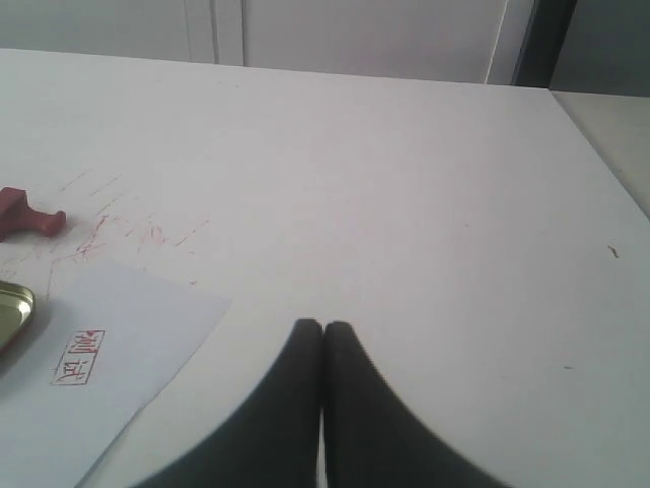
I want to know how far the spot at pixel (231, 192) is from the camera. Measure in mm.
440 millimeters
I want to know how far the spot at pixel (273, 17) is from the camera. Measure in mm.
786 millimeters
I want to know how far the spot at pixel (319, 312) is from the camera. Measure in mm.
105 millimeters
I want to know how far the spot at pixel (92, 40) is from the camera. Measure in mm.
827 millimeters
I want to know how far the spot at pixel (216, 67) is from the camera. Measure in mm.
674 millimeters
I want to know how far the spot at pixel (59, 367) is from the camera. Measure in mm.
293 millimeters
